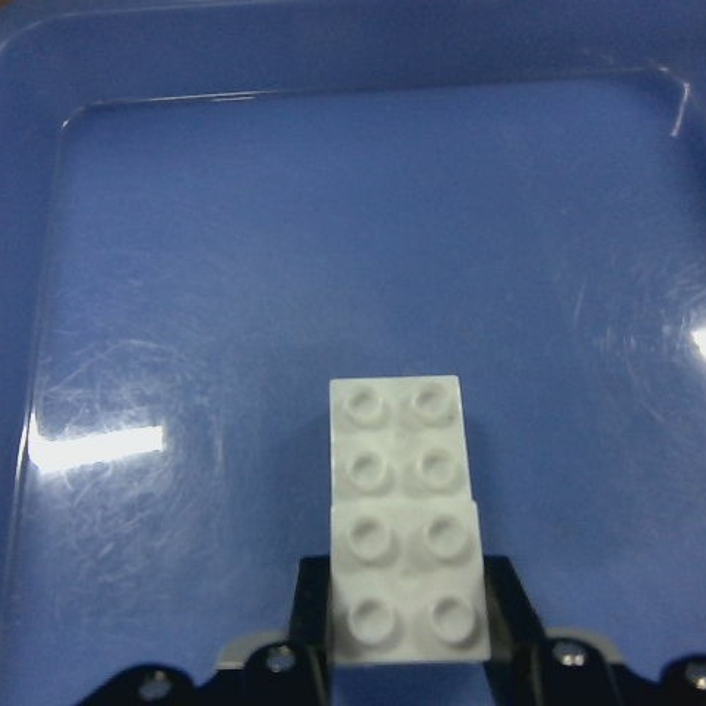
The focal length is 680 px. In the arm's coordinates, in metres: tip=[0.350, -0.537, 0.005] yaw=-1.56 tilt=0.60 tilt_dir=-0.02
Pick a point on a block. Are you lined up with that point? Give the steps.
Block: at (408, 592)
Where the gripper would land, going straight down: (406, 604)
Offset right in the picture ≈ -0.001 m
Offset up in the picture ≈ -0.001 m
Picture right, in the arm's axes = (cos(yaw), sin(yaw)) = (cos(-1.56), sin(-1.56)) = (0.011, -1.000)
Picture up, in the arm's axes = (-sin(yaw), cos(yaw)) = (1.000, 0.011)
Move = offset right × picture right + offset up × picture up = -0.001 × (0.011, -1.000) + (-0.001) × (1.000, 0.011) = (-0.001, 0.001) m
Target = tip + move = (0.350, -0.537) + (-0.001, 0.001) = (0.349, -0.536) m
Length of the move = √((-0.001)² + 0.001²) = 0.001 m
Lined up (within 0.02 m)? 0.001 < 0.02, so yes
